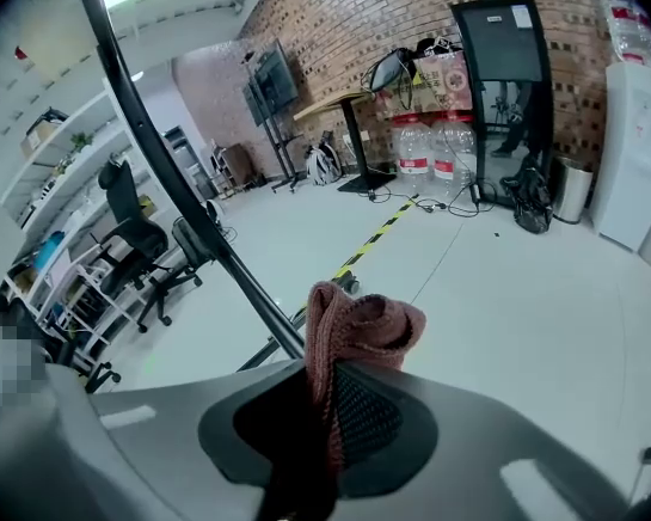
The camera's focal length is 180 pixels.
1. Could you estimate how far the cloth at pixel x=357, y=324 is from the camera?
99 millimeters.
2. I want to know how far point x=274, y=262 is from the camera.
980 millimeters.
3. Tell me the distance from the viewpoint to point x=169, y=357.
684 millimeters.
